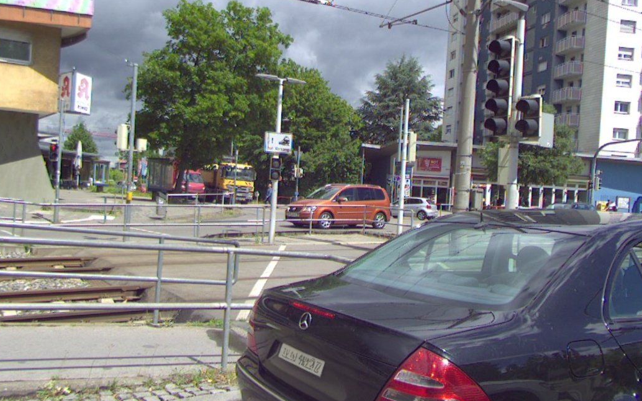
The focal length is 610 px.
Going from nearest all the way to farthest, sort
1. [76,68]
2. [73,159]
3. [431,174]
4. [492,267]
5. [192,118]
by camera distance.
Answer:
[492,267]
[76,68]
[192,118]
[73,159]
[431,174]

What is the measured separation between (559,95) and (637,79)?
301 inches

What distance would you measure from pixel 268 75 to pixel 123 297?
2609 centimetres

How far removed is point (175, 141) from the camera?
1364 inches

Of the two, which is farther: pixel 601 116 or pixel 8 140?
pixel 601 116

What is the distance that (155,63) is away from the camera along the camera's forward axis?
97.1 ft

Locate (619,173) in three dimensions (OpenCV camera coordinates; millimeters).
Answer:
(29811, -2626, 64102)

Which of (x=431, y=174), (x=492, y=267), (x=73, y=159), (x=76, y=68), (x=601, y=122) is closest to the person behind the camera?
(x=492, y=267)

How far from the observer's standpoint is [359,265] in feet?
12.1

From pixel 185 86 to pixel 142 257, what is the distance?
71.8 feet

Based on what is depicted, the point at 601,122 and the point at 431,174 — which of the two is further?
the point at 601,122

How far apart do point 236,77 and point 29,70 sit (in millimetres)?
10034

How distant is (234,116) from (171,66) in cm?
398

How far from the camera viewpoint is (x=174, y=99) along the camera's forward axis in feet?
98.1

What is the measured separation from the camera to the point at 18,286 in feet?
27.5

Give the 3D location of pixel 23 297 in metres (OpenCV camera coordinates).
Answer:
(-3.99, 1.25, 7.90)

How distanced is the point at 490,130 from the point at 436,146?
174 feet

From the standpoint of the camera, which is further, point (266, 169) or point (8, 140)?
point (266, 169)

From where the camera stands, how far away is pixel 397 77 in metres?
80.8

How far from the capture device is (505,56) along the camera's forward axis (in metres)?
8.83

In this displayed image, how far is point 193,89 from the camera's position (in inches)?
1227

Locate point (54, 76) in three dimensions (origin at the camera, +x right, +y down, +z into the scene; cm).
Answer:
(-1075, -479, 2384)

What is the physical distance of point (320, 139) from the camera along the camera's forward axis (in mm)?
61988
